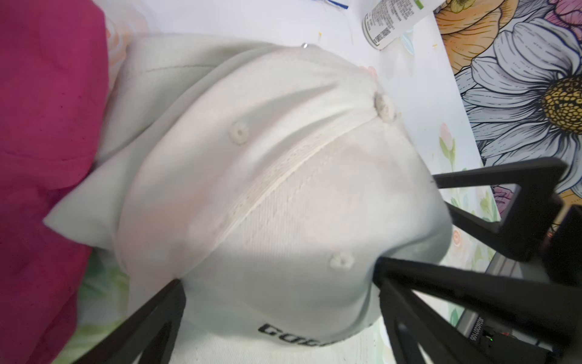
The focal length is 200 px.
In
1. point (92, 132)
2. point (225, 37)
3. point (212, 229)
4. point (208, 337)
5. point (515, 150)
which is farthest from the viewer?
point (515, 150)

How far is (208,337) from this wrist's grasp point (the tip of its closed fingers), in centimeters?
7.5

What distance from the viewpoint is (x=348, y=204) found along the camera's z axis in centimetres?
8.9

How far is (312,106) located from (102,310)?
15.3cm

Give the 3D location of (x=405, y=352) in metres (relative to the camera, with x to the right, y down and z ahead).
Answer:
(0.049, 0.067, 0.082)

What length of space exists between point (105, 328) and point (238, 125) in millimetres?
130

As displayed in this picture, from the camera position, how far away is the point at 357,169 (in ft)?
0.301

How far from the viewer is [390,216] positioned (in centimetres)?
9.3

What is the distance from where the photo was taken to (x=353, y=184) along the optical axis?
3.56 inches

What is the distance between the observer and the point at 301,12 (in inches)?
8.97

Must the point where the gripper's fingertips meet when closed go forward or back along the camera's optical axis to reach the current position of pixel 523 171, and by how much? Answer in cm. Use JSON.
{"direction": "forward", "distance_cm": 3.3}

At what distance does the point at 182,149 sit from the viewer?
0.088 metres

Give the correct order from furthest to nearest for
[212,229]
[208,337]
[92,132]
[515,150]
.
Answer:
[515,150]
[208,337]
[92,132]
[212,229]

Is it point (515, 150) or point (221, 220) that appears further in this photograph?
point (515, 150)

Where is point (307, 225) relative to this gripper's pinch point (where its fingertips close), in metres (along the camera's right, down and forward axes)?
(0.009, -0.031, -0.011)

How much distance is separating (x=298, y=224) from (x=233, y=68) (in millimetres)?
77

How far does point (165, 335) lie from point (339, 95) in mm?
116

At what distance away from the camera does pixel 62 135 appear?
8.8cm

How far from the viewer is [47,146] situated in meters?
0.084

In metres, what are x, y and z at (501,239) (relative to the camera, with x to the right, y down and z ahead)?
(0.155, 0.042, 0.146)

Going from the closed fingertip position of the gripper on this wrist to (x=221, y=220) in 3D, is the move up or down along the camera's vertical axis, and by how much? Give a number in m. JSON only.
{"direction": "up", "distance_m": 0.034}

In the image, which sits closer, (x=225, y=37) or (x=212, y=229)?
(x=212, y=229)

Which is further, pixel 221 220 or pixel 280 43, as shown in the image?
pixel 280 43

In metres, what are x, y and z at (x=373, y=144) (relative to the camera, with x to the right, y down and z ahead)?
(0.042, -0.014, 0.097)

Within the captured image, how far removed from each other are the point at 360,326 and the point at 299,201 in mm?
70

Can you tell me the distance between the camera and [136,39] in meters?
0.143

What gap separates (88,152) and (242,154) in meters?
0.079
